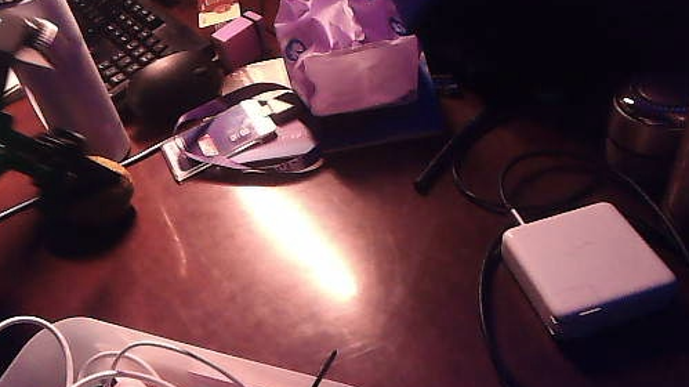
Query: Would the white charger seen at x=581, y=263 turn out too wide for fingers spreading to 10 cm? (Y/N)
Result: N
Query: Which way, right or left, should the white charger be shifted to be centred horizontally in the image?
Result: left
